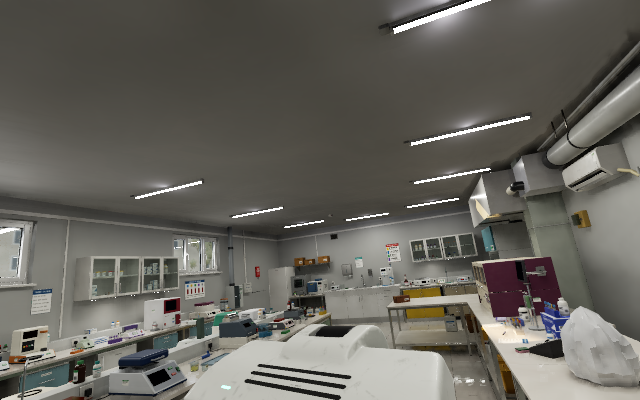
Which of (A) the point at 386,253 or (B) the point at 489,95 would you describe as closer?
(B) the point at 489,95

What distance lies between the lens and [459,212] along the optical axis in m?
8.44

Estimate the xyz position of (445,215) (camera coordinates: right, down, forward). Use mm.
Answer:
(3479, 430, 8554)

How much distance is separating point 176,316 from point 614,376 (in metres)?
5.45

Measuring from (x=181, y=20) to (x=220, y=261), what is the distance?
655.3 cm

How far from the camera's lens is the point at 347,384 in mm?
205

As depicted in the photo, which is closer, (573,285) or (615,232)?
(615,232)

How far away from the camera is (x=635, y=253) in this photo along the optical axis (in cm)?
293.8

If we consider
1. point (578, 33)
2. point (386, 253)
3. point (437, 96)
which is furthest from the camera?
point (386, 253)

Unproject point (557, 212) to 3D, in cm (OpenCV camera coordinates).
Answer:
(329.1, 17.3, 427.6)

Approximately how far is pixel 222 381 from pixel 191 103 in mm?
2401

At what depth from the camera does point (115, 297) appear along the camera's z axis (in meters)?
4.63

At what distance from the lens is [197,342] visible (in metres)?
2.93

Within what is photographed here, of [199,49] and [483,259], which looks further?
[483,259]

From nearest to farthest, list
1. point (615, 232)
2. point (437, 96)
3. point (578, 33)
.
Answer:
point (578, 33) < point (437, 96) < point (615, 232)

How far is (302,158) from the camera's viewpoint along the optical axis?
12.064 ft

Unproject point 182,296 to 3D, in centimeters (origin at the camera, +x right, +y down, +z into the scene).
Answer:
(-275.3, 193.2, 617.8)

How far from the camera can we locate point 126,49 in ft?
5.68

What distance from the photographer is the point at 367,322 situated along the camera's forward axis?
27.308 feet

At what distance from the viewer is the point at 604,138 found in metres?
3.08

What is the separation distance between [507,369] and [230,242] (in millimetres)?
6221

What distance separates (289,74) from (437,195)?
5.44m

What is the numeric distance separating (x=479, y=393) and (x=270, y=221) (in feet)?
17.88
